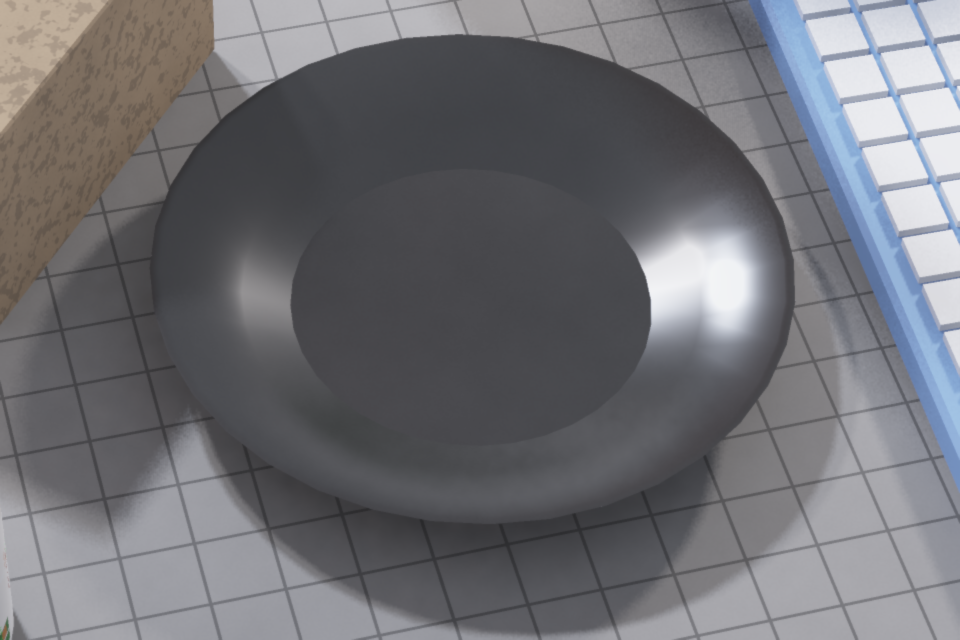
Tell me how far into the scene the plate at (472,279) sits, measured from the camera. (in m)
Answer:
Around 1.002 meters
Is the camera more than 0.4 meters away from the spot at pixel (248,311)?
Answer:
Yep
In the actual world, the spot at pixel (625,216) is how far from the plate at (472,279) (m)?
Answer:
Around 0.054 meters
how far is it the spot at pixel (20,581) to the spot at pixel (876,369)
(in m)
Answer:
Around 0.262 meters
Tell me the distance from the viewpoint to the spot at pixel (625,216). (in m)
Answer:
Around 1.018 meters
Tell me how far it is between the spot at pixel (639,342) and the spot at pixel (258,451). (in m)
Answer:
Around 0.127 meters
